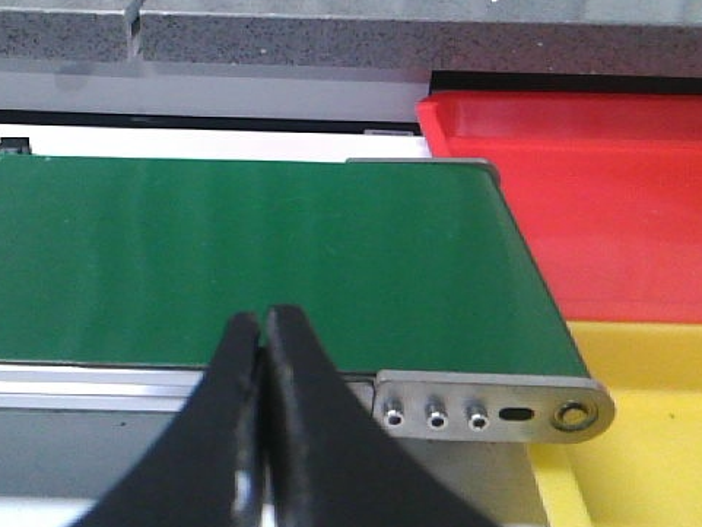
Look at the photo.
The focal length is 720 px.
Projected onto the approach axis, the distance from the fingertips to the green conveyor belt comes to 0.17 meters.
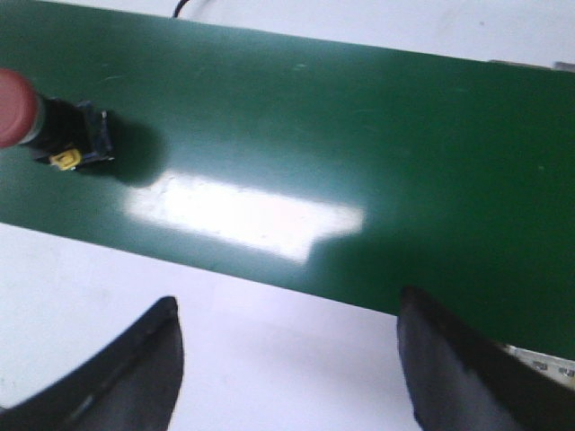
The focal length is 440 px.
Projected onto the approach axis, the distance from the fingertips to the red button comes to 0.08 meters.
